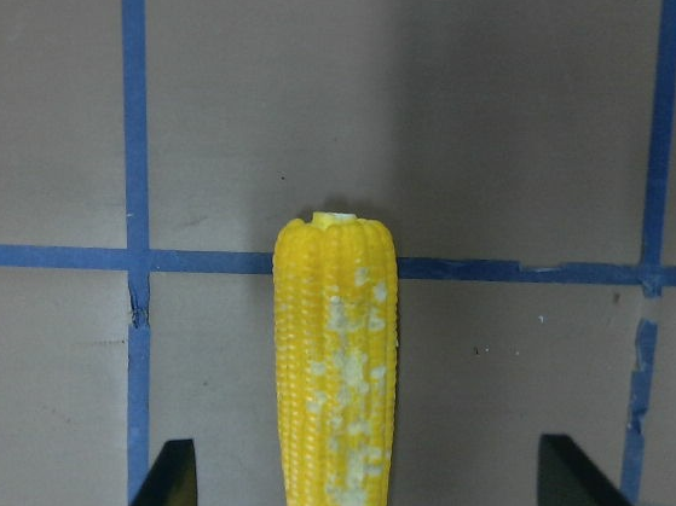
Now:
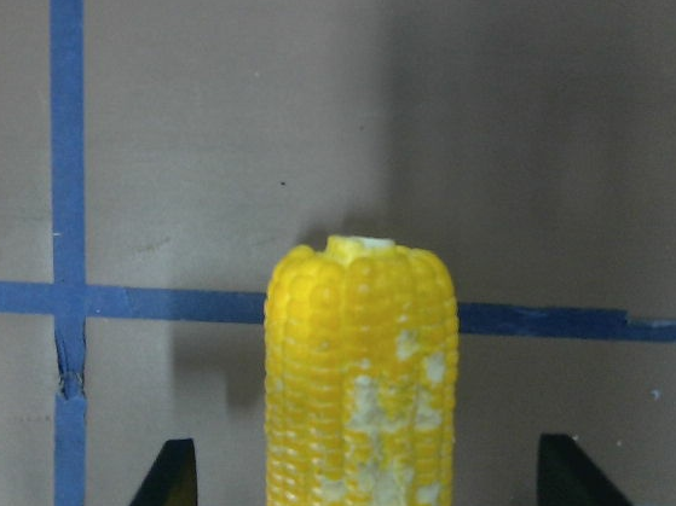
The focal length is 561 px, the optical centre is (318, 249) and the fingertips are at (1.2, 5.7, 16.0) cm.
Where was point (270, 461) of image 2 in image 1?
[278, 358]
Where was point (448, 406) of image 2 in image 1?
[391, 319]
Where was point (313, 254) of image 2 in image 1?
[304, 223]
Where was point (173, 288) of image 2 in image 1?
[210, 250]
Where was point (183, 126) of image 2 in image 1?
[215, 140]
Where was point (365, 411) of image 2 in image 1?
[336, 318]
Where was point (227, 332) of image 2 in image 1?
[247, 280]
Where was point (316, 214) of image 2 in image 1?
[305, 198]
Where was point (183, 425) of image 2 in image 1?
[217, 344]
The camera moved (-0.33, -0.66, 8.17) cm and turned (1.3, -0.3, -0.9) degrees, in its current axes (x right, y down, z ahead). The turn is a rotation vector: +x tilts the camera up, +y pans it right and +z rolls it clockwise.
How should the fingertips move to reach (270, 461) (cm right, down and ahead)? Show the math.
Match in image 1: (278, 358)
Lens distortion: small
Without the rotation = (278, 358) rotated by (-1.3, 0.3, 0.9) degrees = (279, 371)
Disparity in y = 371 - 461 = -90 px
Pixels from centre = 371 - 249 = 122 px
Depth = (focal length × move down - pixels from centre × move ahead) / disparity = (561 × (-0.66) - 122 × 8.17) / (-90) = (-370.26 - 996.74) / (-90) = -1367 / (-90) = 15.2 cm
Right of the camera = (x - centre x) × depth / focal length = (270 - 318) × 15.2 / 561 = -1.3 cm
Down from the camera = (y - centre y) × depth / focal length = (461 - 249) × 15.2 / 561 = 5.7 cm
Offset = (right, down, depth) - fingertips = (-1.3, 5.7, 15.2) - (1.2, 5.7, 16.0) = (-2.5, 0.0, -0.8) cm
Between the fingers? maybe
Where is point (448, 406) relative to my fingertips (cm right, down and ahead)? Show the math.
Match in image 1: (391, 319)
Lens distortion: small
Without the rotation = (391, 319) rotated by (-1.3, 0.3, 0.9) degrees = (393, 333)
Disparity in y = 333 - 406 = -73 px
Pixels from centre = 333 - 249 = 84 px
Depth = (focal length × move down - pixels from centre × move ahead) / disparity = (561 × (-0.66) - 84 × 8.17) / (-73) = (-370.26 - 686.28) / (-73) = -1056.54 / (-73) = 14.5 cm
Right of the camera = (x - centre x) × depth / focal length = (448 - 318) × 14.5 / 561 = 3.4 cm
Down from the camera = (y - centre y) × depth / focal length = (406 - 249) × 14.5 / 561 = 4.1 cm
Offset = (right, down, depth) - fingertips = (3.4, 4.1, 14.5) - (1.2, 5.7, 16.0) = (2.2, -1.6, -1.5) cm
Between the fingers? no
